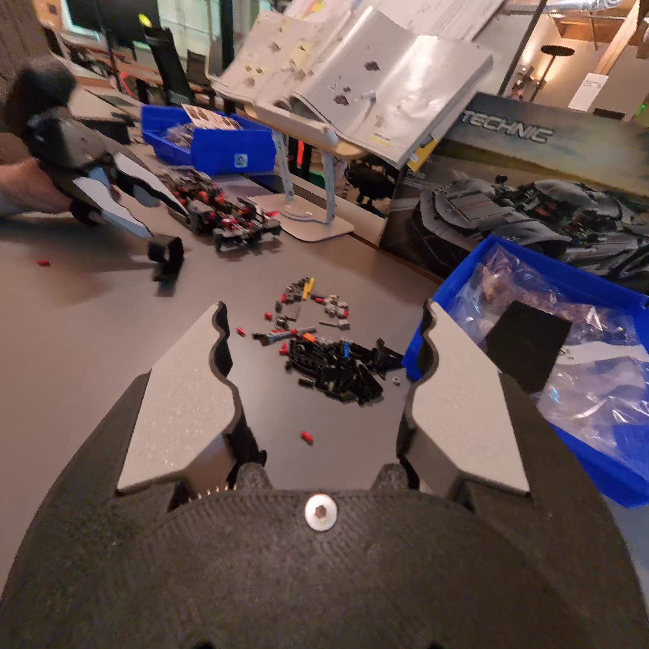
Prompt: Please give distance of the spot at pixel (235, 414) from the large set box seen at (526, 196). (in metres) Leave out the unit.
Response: 0.491

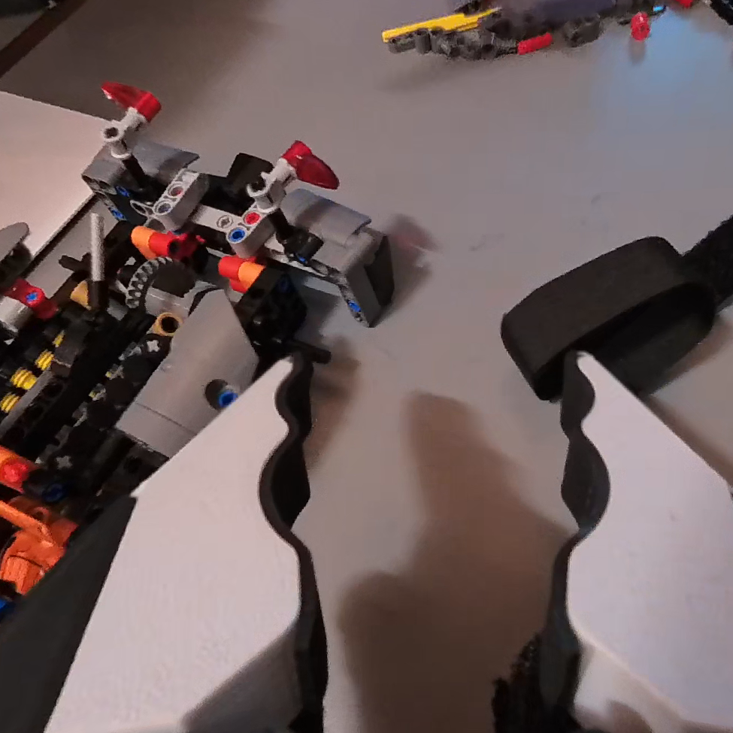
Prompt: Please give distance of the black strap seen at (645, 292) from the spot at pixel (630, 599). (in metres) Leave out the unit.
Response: 0.100

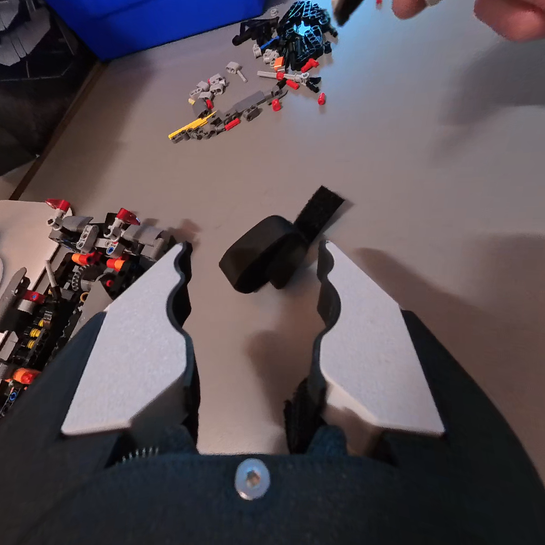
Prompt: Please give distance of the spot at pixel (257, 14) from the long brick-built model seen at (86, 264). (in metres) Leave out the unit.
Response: 0.360

